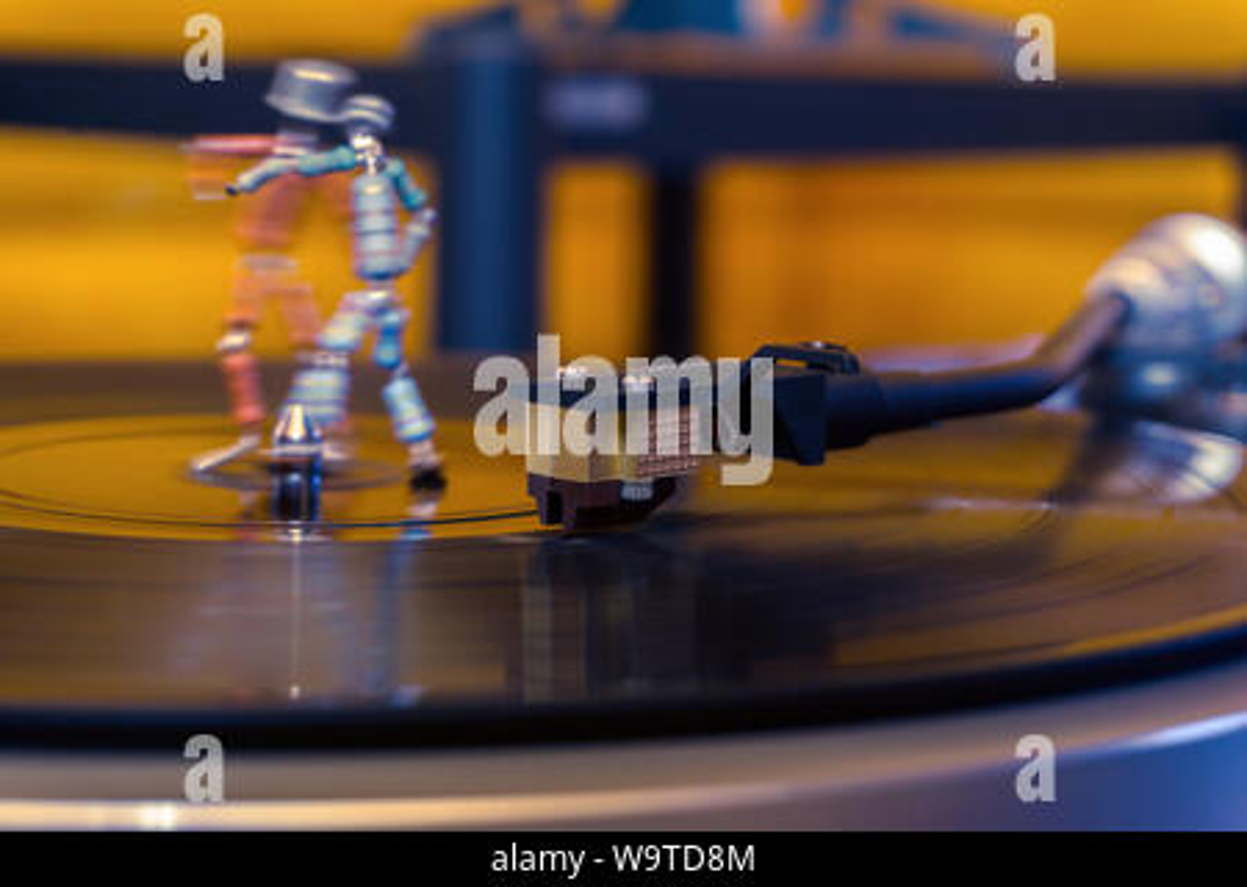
1. Does the second wire figurine near (378, 275) surpass 5 centimeters in width?
No.
2. Please give distance of the small wire figurine near (267, 236) from the second wire figurine near (378, 275). Tell me briefly.
Estimated: 3.0 centimeters.
3. What does the small wire figurine near (267, 236) measure across? Tell me briefly.
Looks like 2.2 centimeters.
4. Report the depth value at the second wire figurine near (378, 275). Answer in a sentence.
The camera is 41.2 centimeters from the second wire figurine near (378, 275).
5. Can u tell how long the second wire figurine near (378, 275) is
Answer in a sentence.
I'd say 5.4 centimeters.
